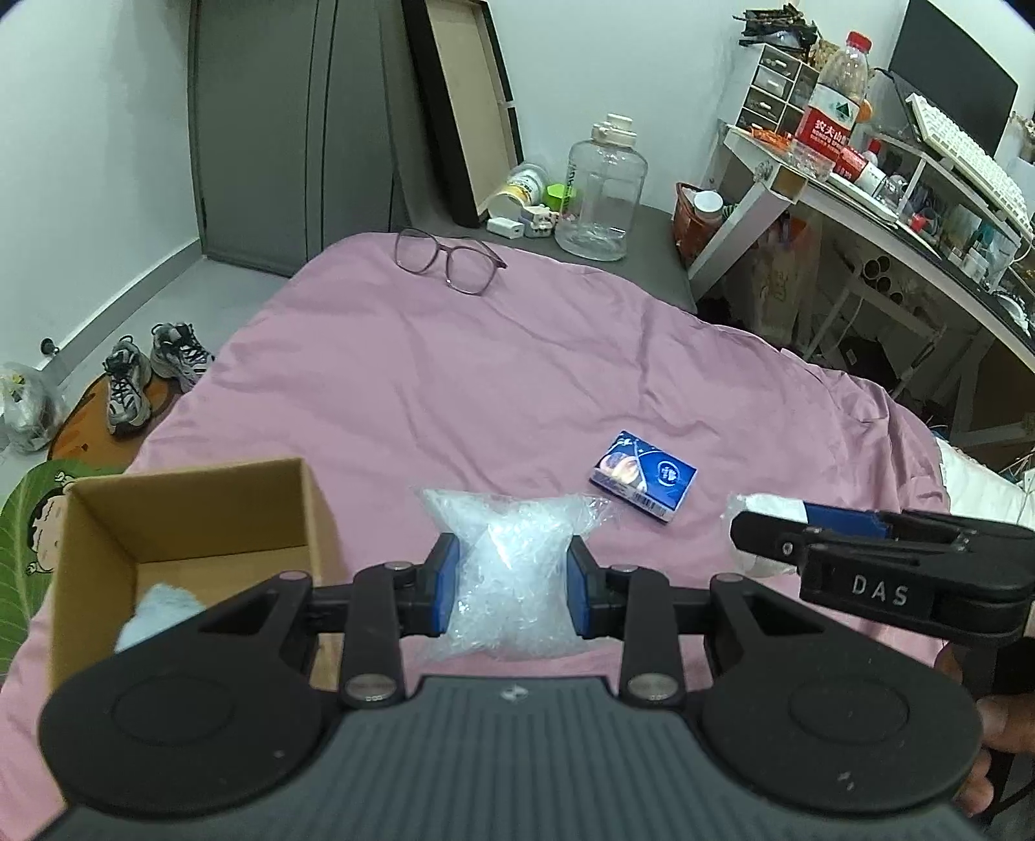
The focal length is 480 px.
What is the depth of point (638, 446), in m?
0.382
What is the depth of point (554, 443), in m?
0.396
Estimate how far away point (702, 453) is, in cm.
41.6
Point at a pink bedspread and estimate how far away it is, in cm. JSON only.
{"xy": [400, 383], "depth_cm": 40.1}
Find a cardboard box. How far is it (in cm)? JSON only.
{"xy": [213, 532], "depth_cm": 24.9}
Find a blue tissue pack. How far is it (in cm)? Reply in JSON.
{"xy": [638, 471], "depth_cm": 36.5}
